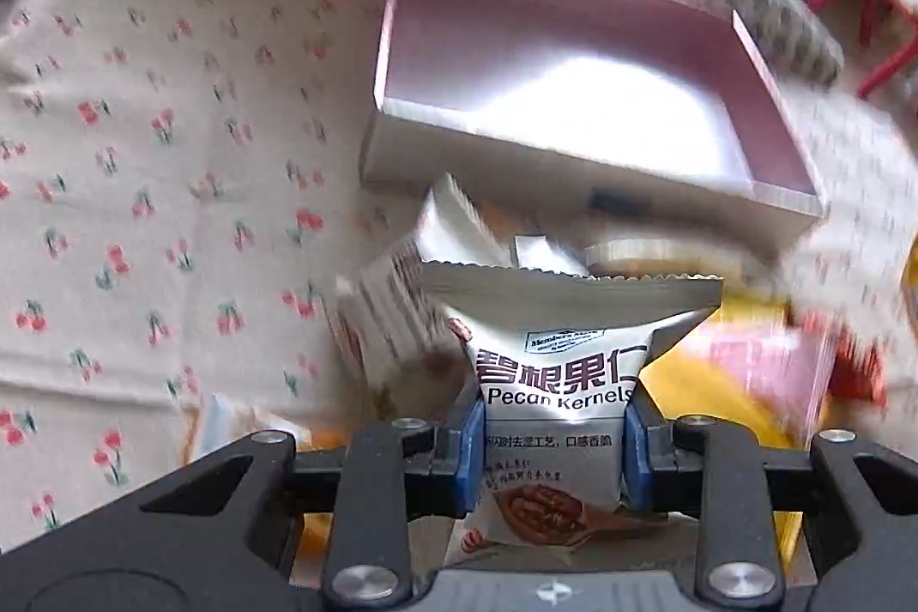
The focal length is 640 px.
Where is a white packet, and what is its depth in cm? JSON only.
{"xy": [558, 350], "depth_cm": 13.9}
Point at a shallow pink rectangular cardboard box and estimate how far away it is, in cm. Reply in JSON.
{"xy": [549, 79], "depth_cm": 38.1}
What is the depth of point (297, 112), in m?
0.291
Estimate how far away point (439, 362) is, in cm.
19.8
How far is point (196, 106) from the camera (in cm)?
26.8
